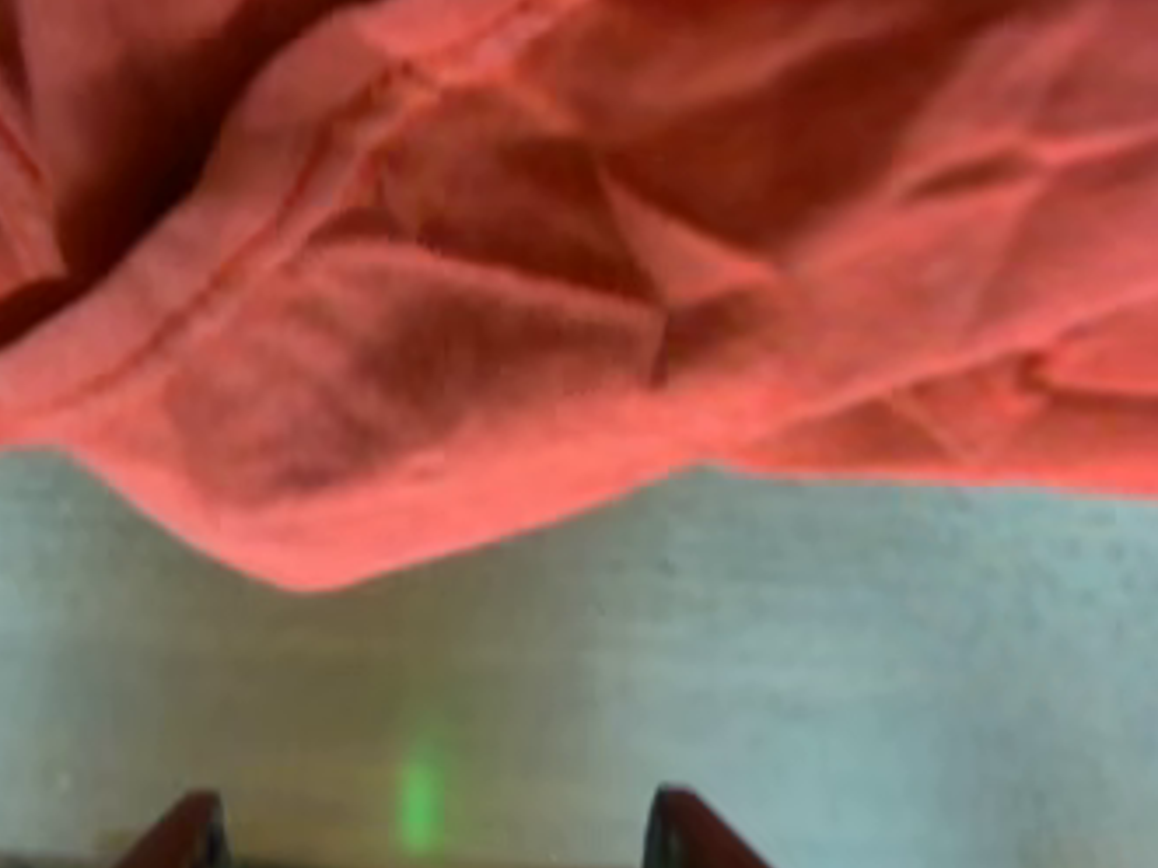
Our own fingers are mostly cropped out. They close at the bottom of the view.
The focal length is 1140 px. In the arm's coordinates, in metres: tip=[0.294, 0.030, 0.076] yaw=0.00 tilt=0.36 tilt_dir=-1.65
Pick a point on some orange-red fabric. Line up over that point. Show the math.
Orange-red fabric: pixel (418, 169)
Where the gripper would land: (455, 438)
Offset right in the image: about -0.005 m
Offset up in the image: about 0.026 m
Image right, in the arm's axes = (cos(yaw), sin(yaw)) = (cos(0.00), sin(0.00)) = (1.000, 0.000)
Image up, in the arm's axes = (-sin(yaw), cos(yaw)) = (0.000, 1.000)
Move = offset right * image right + offset up * image up = -0.005 * (1.000, 0.000) + 0.026 * (0.000, 1.000) = (-0.005, 0.026) m
Target = tip + move = (0.294, 0.030) + (-0.005, 0.026) = (0.289, 0.056) m
Length of the move = sqrt((-0.005)^2 + 0.026^2) = 0.026 m
Lined up to begin with (within 0.02 m)? 0.026 >= 0.02, so no
